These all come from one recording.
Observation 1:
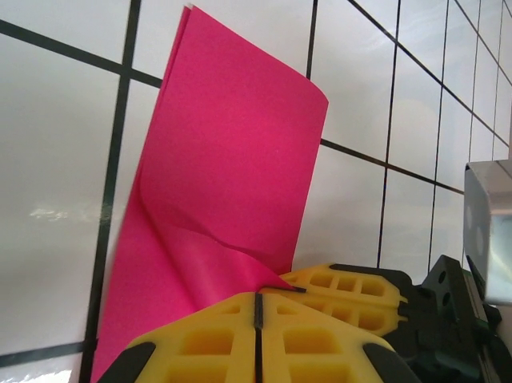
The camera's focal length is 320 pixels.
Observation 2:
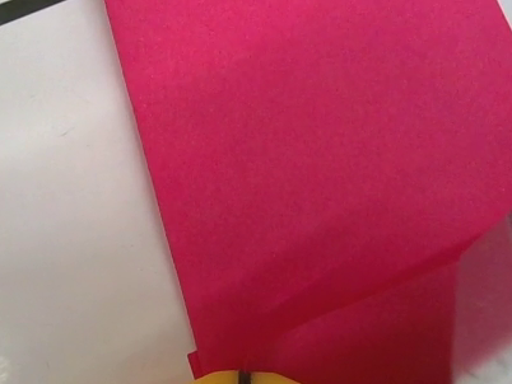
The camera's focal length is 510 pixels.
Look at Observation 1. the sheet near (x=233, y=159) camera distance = 15.0 centimeters
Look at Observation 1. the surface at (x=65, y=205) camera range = 10.5 centimeters
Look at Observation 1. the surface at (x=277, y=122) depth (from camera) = 16.8 centimeters
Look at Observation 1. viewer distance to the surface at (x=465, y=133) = 36.6 centimeters
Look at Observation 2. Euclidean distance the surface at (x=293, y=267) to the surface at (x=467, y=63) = 7.0 centimeters
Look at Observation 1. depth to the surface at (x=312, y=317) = 7.4 centimeters
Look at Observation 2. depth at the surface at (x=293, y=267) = 10.2 centimeters
